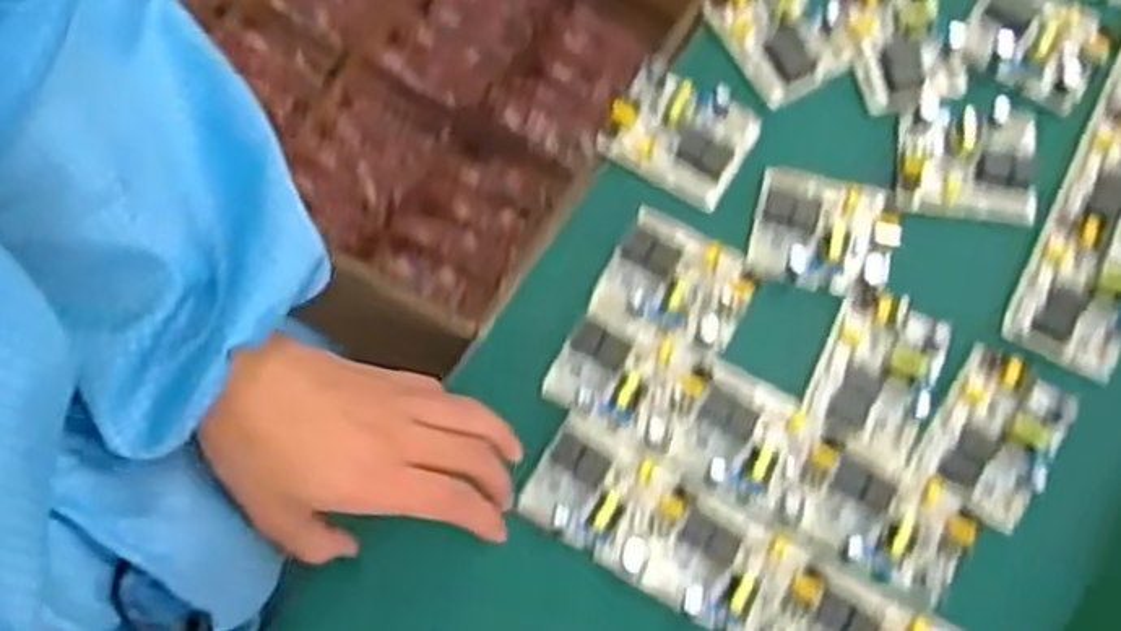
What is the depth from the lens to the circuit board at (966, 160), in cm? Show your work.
Opposite edges: (896, 160), (1035, 160)
Actual span parallel to the image plane: about 8.1 cm
Span in the image = 1035 - 896 = 139 px
Focal length: about 1100 px
Distance from the camera = focal length * actual span / span in the image = 1100 * 8.1 / 139 = 64.1 cm
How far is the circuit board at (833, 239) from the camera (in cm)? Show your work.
Opposite edges: (754, 212), (899, 245)
Actual span parallel to the image plane: about 8.6 cm
Span in the image = sqrt((899 - 754)^2 + (245 - 212)^2) = 149 px
Distance from the camera = focal length * actual span / span in the image = 1100 * 8.6 / 149 = 63.5 cm
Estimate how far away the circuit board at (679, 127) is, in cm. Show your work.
Opposite edges: (614, 99), (738, 169)
Actual span parallel to the image plane: about 8.5 cm
Span in the image = sqrt((738 - 614)^2 + (169 - 99)^2) = 142 px
Distance from the camera = focal length * actual span / span in the image = 1100 * 8.5 / 142 = 65.8 cm
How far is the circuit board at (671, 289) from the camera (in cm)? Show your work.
Opposite edges: (610, 256), (742, 317)
Actual span parallel to the image plane: about 8.2 cm
Span in the image = sqrt((742 - 610)^2 + (317 - 256)^2) = 145 px
Distance from the camera = focal length * actual span / span in the image = 1100 * 8.2 / 145 = 62.2 cm
